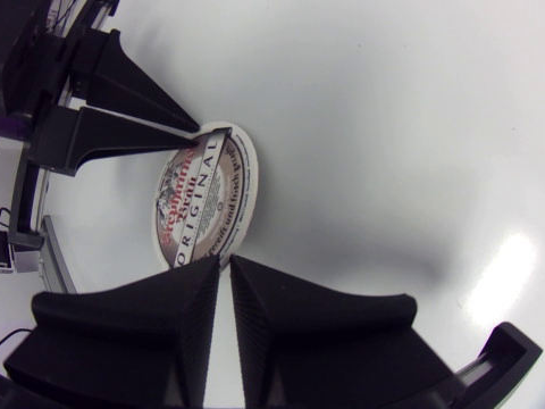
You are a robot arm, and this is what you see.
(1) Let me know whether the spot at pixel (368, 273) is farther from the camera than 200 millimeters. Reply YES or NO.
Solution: NO
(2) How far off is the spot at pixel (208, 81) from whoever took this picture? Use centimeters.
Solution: 15.5 centimeters
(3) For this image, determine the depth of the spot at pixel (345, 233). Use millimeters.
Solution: 115 millimeters
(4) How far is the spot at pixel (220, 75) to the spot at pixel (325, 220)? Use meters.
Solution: 0.111 meters
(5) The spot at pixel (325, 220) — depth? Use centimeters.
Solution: 11.9 centimeters
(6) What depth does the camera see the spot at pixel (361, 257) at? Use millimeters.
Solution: 111 millimeters
